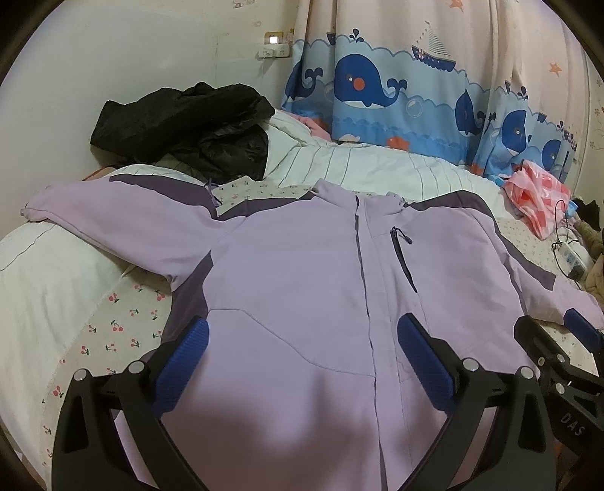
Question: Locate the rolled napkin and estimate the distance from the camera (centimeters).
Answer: This photo doesn't show any rolled napkin.

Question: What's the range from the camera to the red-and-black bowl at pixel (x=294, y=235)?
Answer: I can't spot any red-and-black bowl.

